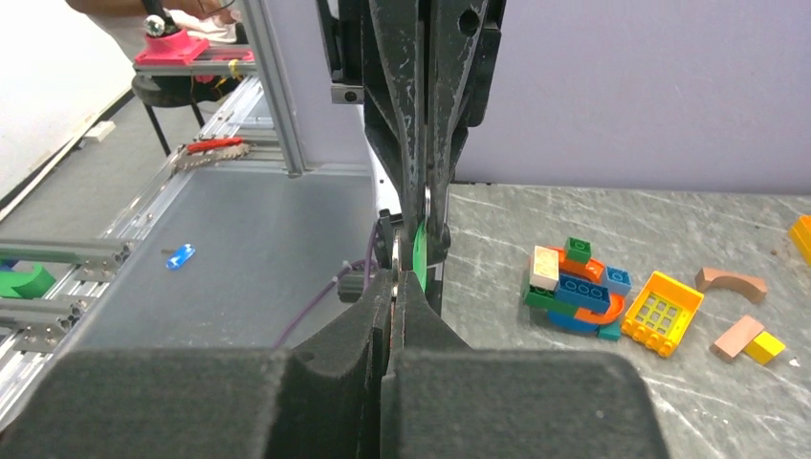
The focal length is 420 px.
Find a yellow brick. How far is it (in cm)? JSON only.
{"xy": [764, 348], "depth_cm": 48.9}
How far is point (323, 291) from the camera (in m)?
0.595
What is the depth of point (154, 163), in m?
2.220
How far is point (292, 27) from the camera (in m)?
0.639
